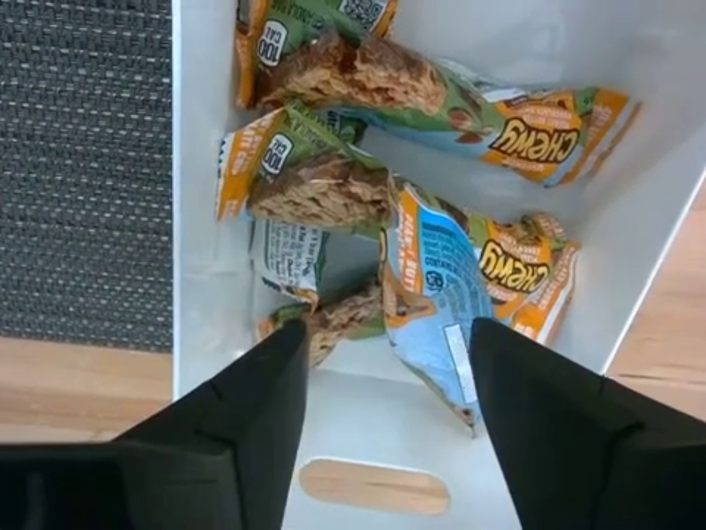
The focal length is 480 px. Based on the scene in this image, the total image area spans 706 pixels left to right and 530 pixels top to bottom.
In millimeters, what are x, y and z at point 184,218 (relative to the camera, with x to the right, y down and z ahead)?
(-41, -11, 116)

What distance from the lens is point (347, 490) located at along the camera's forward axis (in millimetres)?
276

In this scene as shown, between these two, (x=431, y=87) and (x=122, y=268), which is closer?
(x=431, y=87)

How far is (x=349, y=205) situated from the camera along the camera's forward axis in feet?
0.456

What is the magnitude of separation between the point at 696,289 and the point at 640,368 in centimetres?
4.6

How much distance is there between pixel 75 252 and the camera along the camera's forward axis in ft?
0.692

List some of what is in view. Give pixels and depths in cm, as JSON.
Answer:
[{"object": "white bin", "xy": [193, 221], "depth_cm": 12.2}]

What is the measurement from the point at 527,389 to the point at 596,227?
108 millimetres

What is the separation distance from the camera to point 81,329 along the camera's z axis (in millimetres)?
230

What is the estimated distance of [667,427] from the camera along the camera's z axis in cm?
6.2

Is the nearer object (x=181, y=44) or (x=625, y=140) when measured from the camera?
(x=181, y=44)

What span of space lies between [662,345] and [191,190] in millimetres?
217

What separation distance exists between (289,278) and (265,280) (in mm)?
20

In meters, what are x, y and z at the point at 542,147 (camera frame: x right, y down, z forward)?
(0.063, -0.039, 0.158)

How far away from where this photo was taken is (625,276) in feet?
0.513

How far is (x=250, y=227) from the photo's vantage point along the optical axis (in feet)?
0.604

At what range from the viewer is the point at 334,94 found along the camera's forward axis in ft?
0.453

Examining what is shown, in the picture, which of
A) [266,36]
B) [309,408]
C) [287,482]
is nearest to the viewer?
[287,482]
